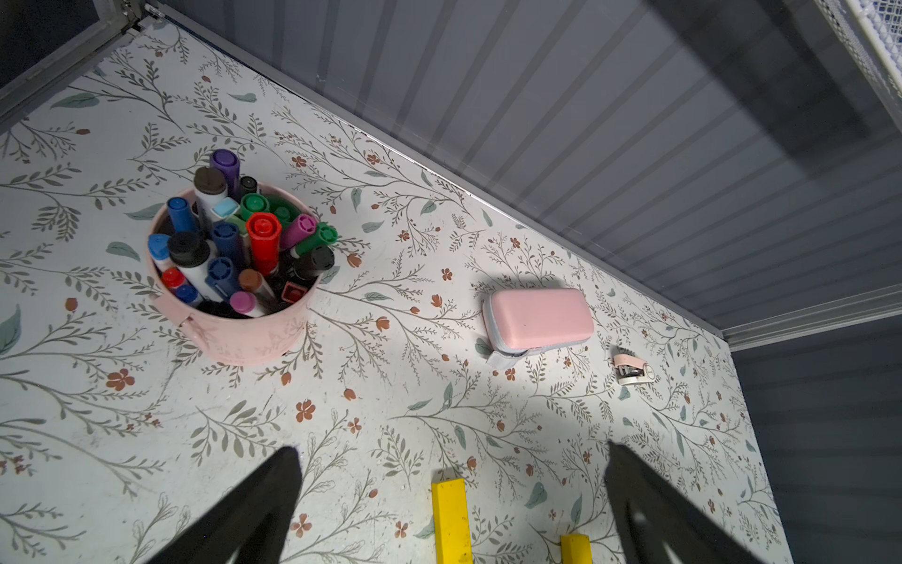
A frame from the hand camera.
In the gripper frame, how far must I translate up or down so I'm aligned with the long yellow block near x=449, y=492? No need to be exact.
20 centimetres down
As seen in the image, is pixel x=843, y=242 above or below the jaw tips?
above
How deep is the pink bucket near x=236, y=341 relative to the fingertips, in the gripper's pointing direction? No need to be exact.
10 centimetres
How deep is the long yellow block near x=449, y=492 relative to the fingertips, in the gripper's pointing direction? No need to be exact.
11 centimetres
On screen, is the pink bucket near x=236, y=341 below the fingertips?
nope
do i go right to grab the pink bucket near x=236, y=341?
nope
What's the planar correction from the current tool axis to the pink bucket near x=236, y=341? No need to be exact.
14 centimetres left and 4 centimetres down
